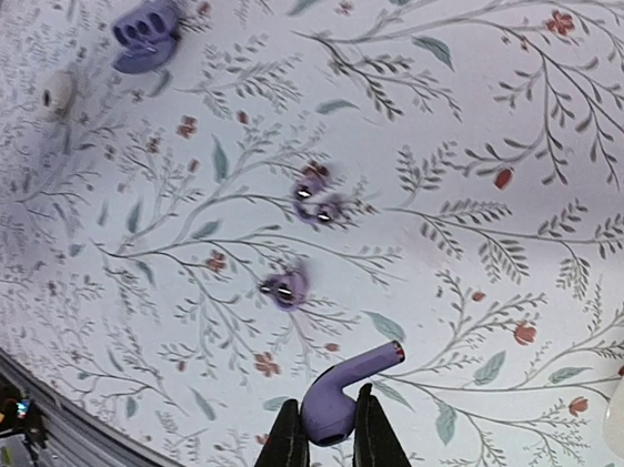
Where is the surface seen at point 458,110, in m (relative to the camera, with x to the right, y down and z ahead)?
(0.074, -0.063, 0.176)

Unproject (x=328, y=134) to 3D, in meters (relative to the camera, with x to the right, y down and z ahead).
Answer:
(0.009, -0.055, 0.206)

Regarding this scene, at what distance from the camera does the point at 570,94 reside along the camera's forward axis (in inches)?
5.94

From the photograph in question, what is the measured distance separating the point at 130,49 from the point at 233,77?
0.104 meters

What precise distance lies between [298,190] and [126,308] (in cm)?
18.6

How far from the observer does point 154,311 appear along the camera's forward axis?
0.270m

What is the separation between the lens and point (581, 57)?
146 mm

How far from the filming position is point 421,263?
18.9 centimetres

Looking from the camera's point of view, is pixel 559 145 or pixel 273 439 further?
pixel 559 145

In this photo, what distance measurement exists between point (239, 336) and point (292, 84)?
0.161 m

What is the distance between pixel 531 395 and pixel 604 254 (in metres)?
0.083

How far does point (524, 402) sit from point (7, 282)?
59.0 centimetres

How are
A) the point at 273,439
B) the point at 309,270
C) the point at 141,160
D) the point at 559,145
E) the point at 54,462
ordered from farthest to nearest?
1. the point at 54,462
2. the point at 141,160
3. the point at 309,270
4. the point at 559,145
5. the point at 273,439

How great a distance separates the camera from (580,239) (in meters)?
0.154

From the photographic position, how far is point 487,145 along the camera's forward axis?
171 millimetres

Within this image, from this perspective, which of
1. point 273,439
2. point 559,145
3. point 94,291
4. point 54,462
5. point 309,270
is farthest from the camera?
point 54,462

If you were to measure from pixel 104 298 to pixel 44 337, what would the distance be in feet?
0.532

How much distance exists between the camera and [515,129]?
16.5 cm

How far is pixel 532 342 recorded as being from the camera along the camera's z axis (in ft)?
0.543

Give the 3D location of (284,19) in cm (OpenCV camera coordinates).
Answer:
(-1.8, -13.6, 21.4)

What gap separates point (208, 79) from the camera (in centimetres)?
24.0

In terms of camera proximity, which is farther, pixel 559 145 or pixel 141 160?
pixel 141 160
